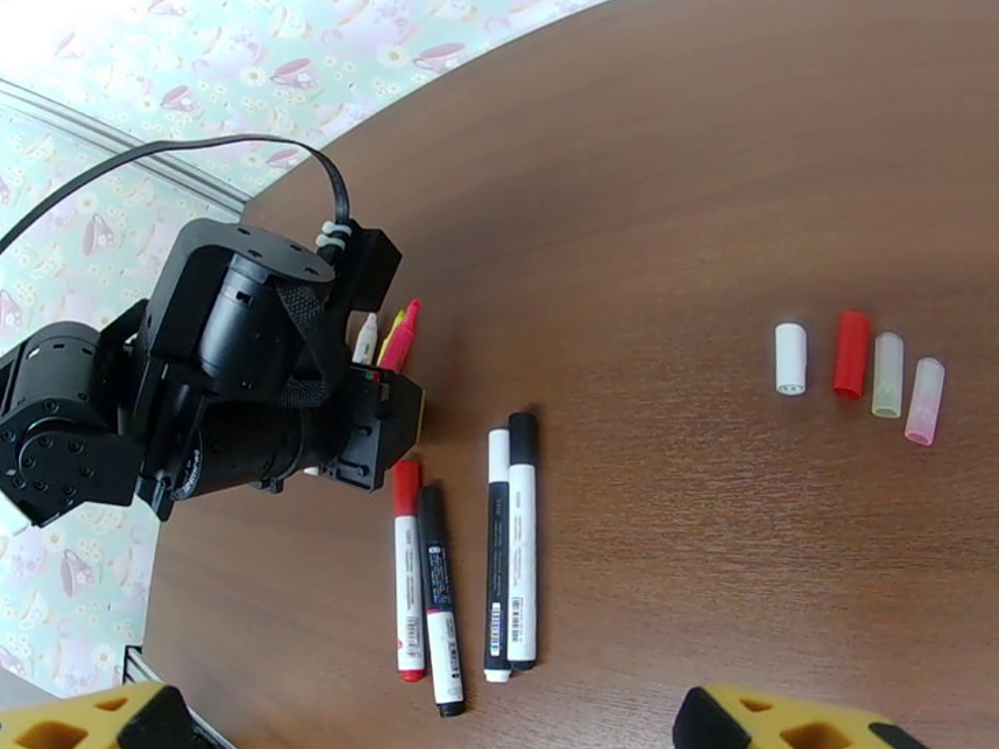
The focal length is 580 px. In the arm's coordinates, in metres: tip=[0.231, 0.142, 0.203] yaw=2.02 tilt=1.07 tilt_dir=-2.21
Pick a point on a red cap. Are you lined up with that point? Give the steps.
Red cap: pixel (854, 328)
Spot straight below the gripper: (728, 660)
Offset right in the image ≈ 0.093 m
Offset up in the image ≈ 0.133 m
Image right, in the arm's axes = (cos(yaw), sin(yaw)) = (cos(2.02), sin(2.02)) = (-0.434, 0.901)
Image up, in the arm's axes = (-sin(yaw), cos(yaw)) = (-0.901, -0.434)
Move = offset right × image right + offset up × image up = 0.093 × (-0.434, 0.901) + 0.133 × (-0.901, -0.434) = (-0.160, 0.026) m
New position = tip + move = (0.231, 0.142) + (-0.160, 0.026) = (0.071, 0.168) m
Distance to move = √((-0.160)² + 0.026²) = 0.162 m
Lined up (within 0.02 m)? 0.162 ≥ 0.02, so no
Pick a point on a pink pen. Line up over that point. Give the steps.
Pink pen: pixel (399, 346)
Spot straight below the gripper: (728, 660)
Offset right in the image ≈ -0.202 m
Offset up in the image ≈ 0.236 m
Image right, in the arm's axes = (cos(yaw), sin(yaw)) = (cos(2.02), sin(2.02)) = (-0.434, 0.901)
Image up, in the arm's axes = (-sin(yaw), cos(yaw)) = (-0.901, -0.434)
Move = offset right × image right + offset up × image up = -0.202 × (-0.434, 0.901) + 0.236 × (-0.901, -0.434) = (-0.125, -0.284) m
New position = tip + move = (0.231, 0.142) + (-0.125, -0.284) = (0.106, -0.142) m
Distance to move = √((-0.125)² + (-0.284)²) = 0.310 m
Lined up before the move (within 0.02 m)? 0.310 ≥ 0.02, so no
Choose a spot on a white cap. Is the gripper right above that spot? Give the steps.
White cap: pixel (790, 338)
Spot straight below the gripper: (728, 660)
Offset right in the image ≈ 0.059 m
Offset up in the image ≈ 0.139 m
Image right, in the arm's axes = (cos(yaw), sin(yaw)) = (cos(2.02), sin(2.02)) = (-0.434, 0.901)
Image up, in the arm's axes = (-sin(yaw), cos(yaw)) = (-0.901, -0.434)
Move = offset right × image right + offset up × image up = 0.059 × (-0.434, 0.901) + 0.139 × (-0.901, -0.434) = (-0.151, -0.007) m
New position = tip + move = (0.231, 0.142) + (-0.151, -0.007) = (0.080, 0.135) m
Distance to move = √((-0.151)² + (-0.007)²) = 0.151 m
Lined up (within 0.02 m)? 0.151 ≥ 0.02, so no
